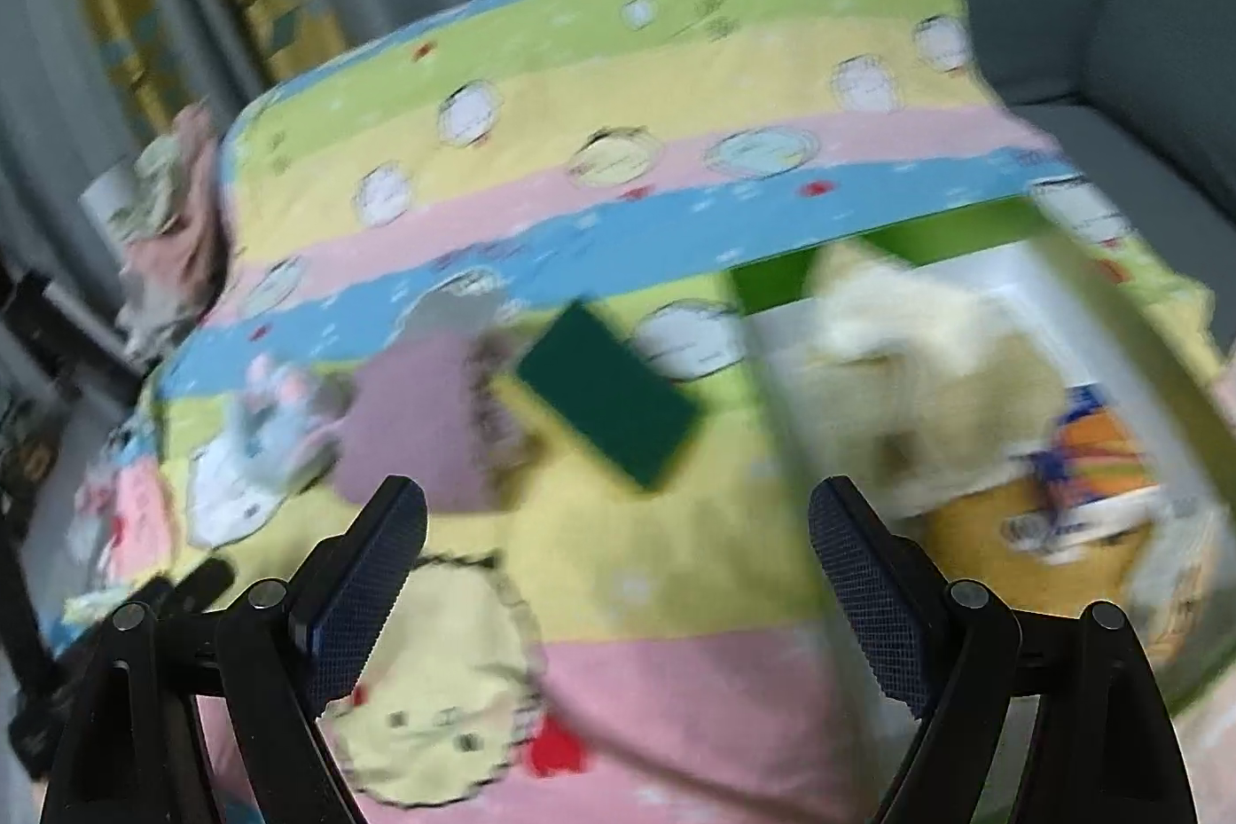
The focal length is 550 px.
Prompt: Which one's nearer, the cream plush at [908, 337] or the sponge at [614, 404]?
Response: the cream plush

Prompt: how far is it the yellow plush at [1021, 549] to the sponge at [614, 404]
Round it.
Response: around 20 cm

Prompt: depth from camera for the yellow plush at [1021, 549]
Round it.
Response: around 15 cm

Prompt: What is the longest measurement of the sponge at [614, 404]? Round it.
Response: around 9 cm

